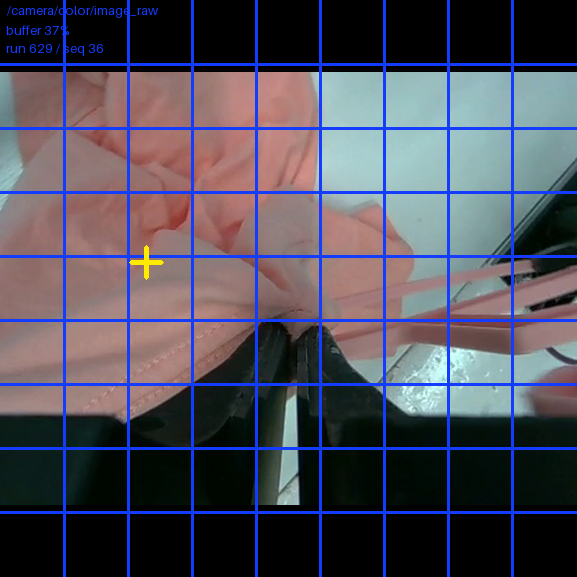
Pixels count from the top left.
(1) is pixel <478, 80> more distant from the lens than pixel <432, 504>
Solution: yes
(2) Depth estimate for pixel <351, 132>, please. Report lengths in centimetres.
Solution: 48.5cm
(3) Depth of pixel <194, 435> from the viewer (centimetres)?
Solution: 6.7cm
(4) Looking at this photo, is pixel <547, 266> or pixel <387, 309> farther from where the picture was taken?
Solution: pixel <387, 309>
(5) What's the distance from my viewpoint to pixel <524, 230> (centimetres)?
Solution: 54.9cm
